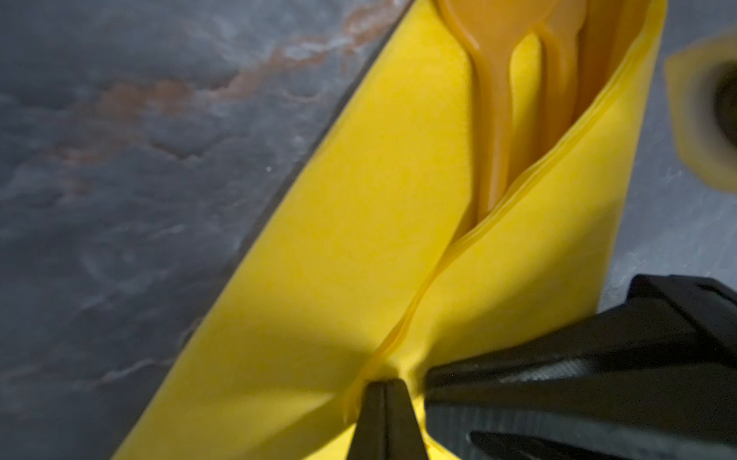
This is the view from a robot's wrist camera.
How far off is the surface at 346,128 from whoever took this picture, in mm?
65 millimeters

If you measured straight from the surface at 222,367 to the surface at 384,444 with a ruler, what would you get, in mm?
42 millimeters

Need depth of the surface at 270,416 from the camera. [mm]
79 millimeters

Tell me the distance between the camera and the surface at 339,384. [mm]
86 millimeters

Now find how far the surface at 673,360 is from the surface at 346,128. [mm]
104 millimeters

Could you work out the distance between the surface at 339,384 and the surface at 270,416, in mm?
20 millimeters

